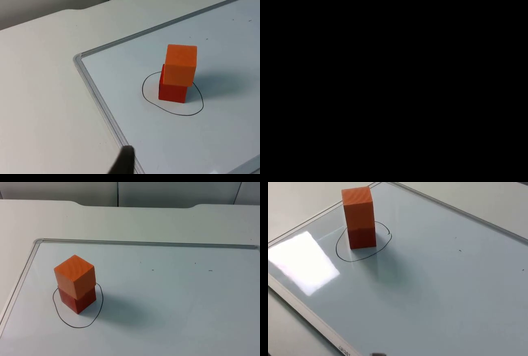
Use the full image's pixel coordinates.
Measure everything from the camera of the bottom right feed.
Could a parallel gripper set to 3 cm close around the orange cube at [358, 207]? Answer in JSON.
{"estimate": false}
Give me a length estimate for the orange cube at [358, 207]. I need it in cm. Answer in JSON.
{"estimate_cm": 10.6}
